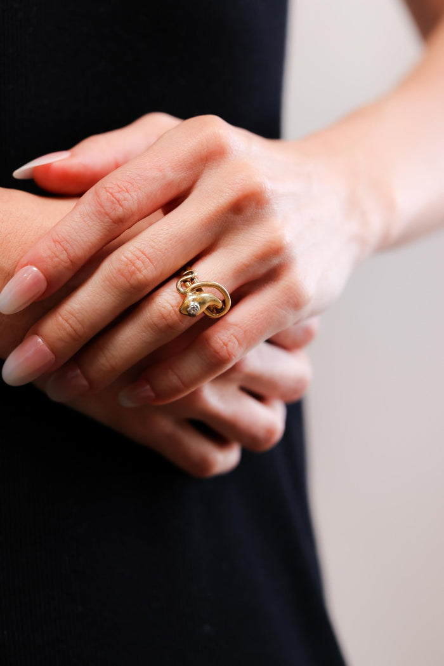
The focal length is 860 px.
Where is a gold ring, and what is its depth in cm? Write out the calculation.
Pixel: (201, 297)
Edge pixels: (176, 282), (228, 311)
Size in pixels = √((228 - 176)² + (311 - 282)²) = 60 px
Physical size ≈ 2.0 cm
Depth = focal length · physical size / size in pixels = 860 · 2.0 / 60 = 28.7 cm
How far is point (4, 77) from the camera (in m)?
0.312
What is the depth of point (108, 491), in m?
0.335
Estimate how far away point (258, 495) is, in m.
0.398
